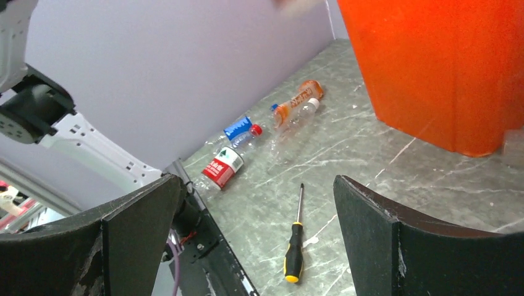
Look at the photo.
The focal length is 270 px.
Which half of the photo could you skip when looking for the part of the bin near [439, 49], left or right?
Answer: Left
If the photo were flipped horizontally, which side would the bin near [439, 49] be on, right or left?
Answer: Left
